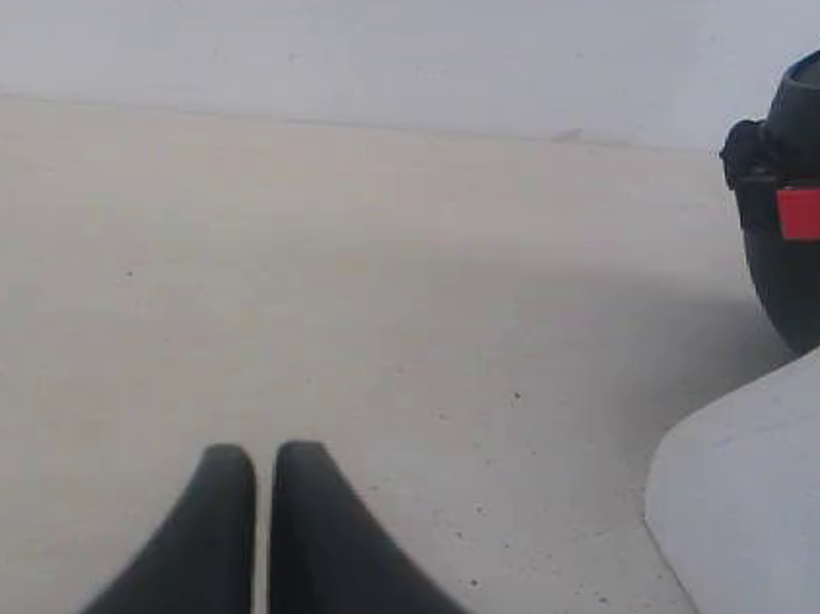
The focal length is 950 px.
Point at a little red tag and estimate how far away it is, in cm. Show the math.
Location: (811, 212)
Edges: (811, 187), (811, 239)
Size in pixels = 239 - 187 = 52 px
Real size ≈ 2.1 cm
Depth = focal length · real size / size in pixels = 950 · 2.1 / 52 = 38.4 cm
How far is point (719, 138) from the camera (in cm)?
73.9
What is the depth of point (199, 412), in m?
0.413
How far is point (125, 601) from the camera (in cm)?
7.8
